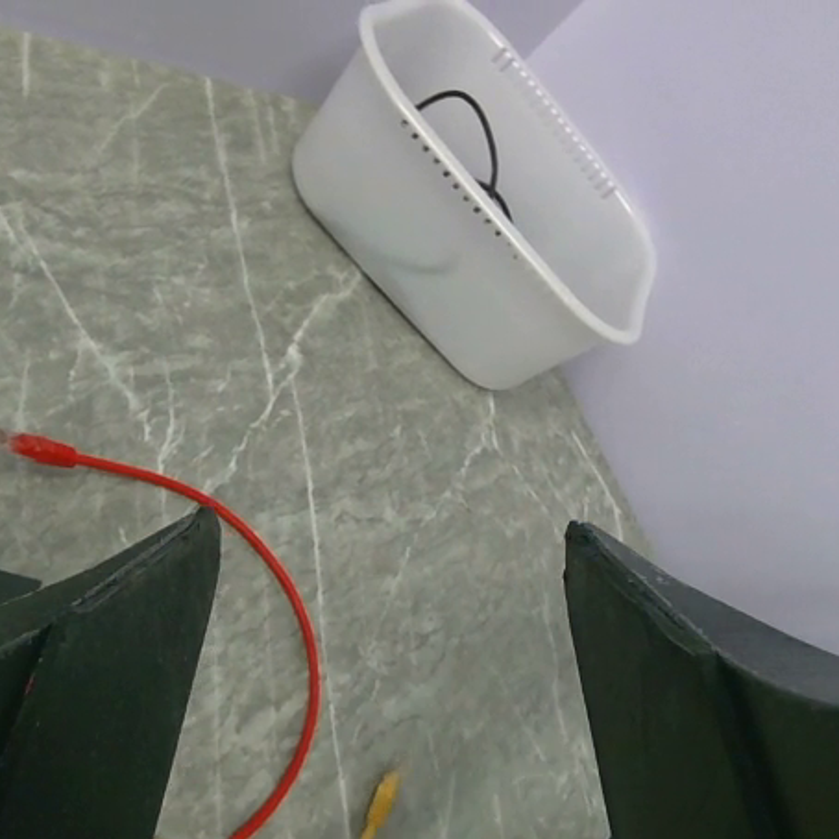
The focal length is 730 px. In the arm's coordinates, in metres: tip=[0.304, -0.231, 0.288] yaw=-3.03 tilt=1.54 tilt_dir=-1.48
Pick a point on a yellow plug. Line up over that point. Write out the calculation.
Yellow plug: pixel (387, 793)
Spot straight below the gripper: (6, 769)
Offset right in the picture ≈ 0.210 m
Offset up in the picture ≈ 0.021 m (measured parallel to the ground, though from here the point appears below the landing spot)
Picture right, in the arm's axes = (cos(yaw), sin(yaw)) = (cos(-3.03), sin(-3.03)) = (-0.994, -0.111)
Picture up, in the arm's axes = (-sin(yaw), cos(yaw)) = (0.111, -0.994)
Move = offset right · picture right + offset up · picture up = 0.210 · (-0.994, -0.111) + 0.021 · (0.111, -0.994) = (-0.206, -0.044) m
Goal = tip + move = (0.304, -0.231) + (-0.206, -0.044) = (0.098, -0.275) m
Distance to move = √((-0.206)² + (-0.044)²) = 0.211 m
Lined up before the move (within 0.02 m)? 0.211 ≥ 0.02, so no
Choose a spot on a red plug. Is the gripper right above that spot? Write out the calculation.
Red plug: pixel (37, 448)
Spot straight below the gripper: (6, 769)
Offset right in the picture ≈ -0.039 m (measured parallel to the ground, though from here the point appears right of the landing spot)
Offset up in the picture ≈ 0.151 m
Picture right, in the arm's axes = (cos(yaw), sin(yaw)) = (cos(-3.03), sin(-3.03)) = (-0.994, -0.111)
Picture up, in the arm's axes = (-sin(yaw), cos(yaw)) = (0.111, -0.994)
Move = offset right · picture right + offset up · picture up = -0.039 · (-0.994, -0.111) + 0.151 · (0.111, -0.994) = (0.056, -0.146) m
Goal = tip + move = (0.304, -0.231) + (0.056, -0.146) = (0.360, -0.377) m
Distance to move = √(0.056² + (-0.146)²) = 0.156 m
Lined up (within 0.02 m)? 0.156 ≥ 0.02, so no
